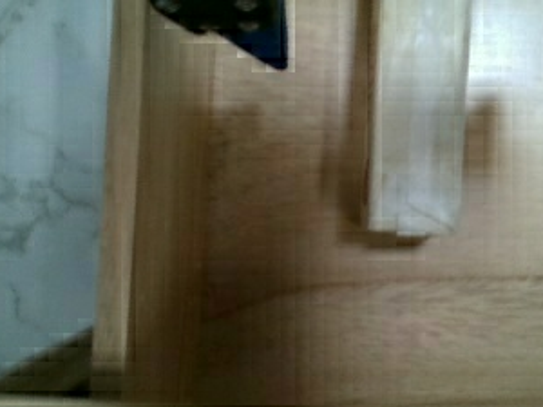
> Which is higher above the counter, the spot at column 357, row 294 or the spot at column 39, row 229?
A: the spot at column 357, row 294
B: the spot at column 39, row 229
A
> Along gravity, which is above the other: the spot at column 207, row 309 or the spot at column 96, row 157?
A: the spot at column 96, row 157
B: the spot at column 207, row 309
B
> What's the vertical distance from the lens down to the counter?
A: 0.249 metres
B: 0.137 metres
A
